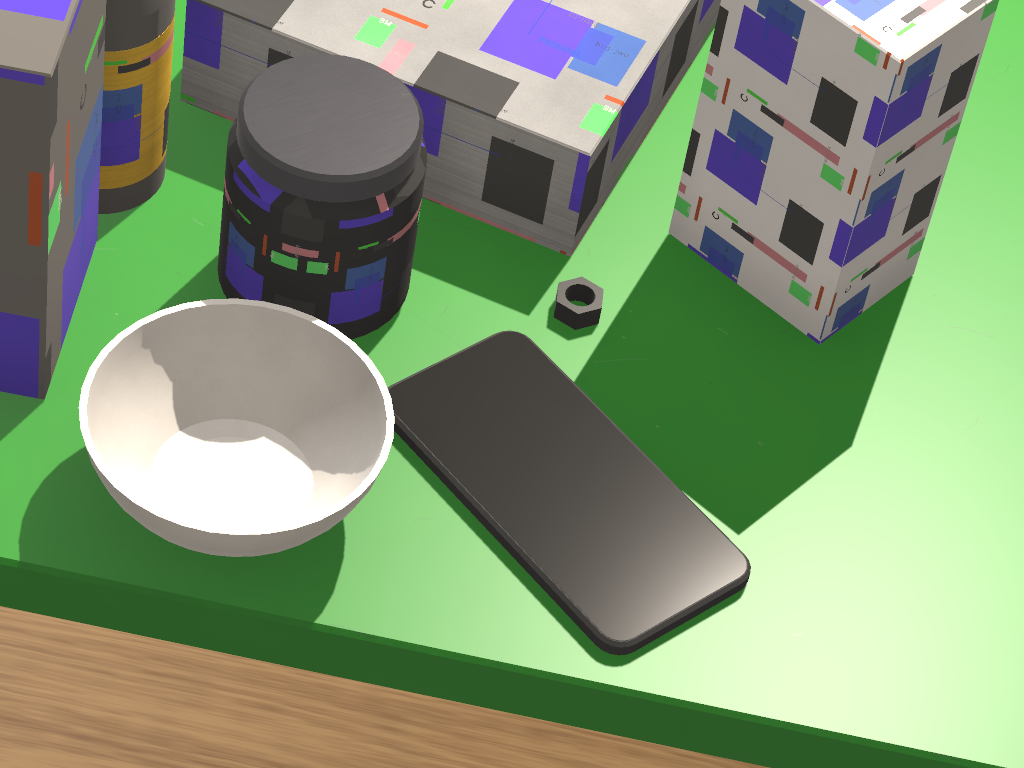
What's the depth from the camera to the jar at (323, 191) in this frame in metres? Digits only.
1.24
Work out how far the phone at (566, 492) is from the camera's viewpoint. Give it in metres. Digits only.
1.26
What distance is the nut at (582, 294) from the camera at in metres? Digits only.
1.34
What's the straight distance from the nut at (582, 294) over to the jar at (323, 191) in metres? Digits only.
0.15
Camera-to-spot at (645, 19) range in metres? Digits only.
1.37
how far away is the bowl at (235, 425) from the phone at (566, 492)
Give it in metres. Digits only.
0.14
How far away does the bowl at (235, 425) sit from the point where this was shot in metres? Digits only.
1.26
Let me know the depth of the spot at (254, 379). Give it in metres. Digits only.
1.27
